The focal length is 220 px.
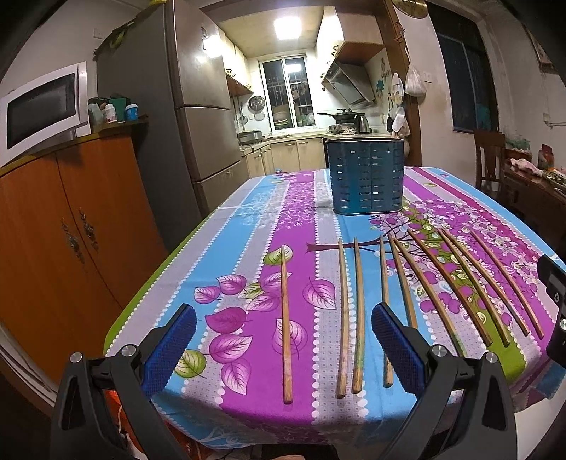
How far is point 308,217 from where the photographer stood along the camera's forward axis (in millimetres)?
423

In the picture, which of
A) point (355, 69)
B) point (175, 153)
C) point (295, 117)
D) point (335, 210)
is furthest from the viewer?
point (295, 117)

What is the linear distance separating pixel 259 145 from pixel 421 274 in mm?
2483

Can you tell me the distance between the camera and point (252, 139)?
2824 millimetres

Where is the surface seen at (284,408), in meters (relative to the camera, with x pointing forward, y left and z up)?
(0.133, -0.002, -0.130)

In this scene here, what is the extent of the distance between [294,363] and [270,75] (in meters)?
3.940

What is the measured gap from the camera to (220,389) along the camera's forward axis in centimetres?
15.3

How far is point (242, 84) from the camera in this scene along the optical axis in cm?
227.9

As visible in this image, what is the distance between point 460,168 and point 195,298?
2048 millimetres

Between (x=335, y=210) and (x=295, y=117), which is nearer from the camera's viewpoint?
(x=335, y=210)

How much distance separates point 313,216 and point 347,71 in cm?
230.0

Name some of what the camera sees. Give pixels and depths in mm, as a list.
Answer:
- blue perforated utensil holder [366, 175]: 362 mm

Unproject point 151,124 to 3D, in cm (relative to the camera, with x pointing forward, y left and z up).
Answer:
(76.0, 60.0, 53.8)

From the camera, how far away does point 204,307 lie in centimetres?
24.9

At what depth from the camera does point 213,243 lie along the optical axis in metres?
0.391

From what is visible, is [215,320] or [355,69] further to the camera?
[355,69]

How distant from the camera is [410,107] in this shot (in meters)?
1.169

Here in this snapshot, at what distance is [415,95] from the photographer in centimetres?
106.5
